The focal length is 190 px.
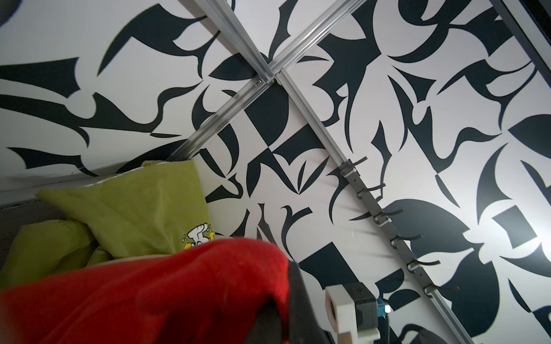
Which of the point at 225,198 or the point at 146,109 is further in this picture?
the point at 225,198

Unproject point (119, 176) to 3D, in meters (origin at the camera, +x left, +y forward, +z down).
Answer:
(0.338, 0.398, 0.022)

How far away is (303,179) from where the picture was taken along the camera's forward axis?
56.9 cm

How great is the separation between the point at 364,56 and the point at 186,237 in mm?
642

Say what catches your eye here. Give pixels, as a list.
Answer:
- red cloth [149,297]

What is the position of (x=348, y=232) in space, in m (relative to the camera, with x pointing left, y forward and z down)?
(-0.195, 0.563, 0.185)

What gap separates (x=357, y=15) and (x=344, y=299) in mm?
600

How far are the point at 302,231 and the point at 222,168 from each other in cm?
31.0

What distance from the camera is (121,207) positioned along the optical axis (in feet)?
1.165

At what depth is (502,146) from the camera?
0.480m

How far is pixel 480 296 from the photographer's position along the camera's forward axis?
20.59 inches

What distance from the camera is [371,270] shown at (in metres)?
0.565

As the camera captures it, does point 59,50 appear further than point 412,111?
No

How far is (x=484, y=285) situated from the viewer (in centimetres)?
51.9

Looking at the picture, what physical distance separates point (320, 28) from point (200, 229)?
1.968 feet

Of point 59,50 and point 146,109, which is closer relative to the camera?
point 59,50

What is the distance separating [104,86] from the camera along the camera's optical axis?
0.279 meters

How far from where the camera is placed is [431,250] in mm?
531
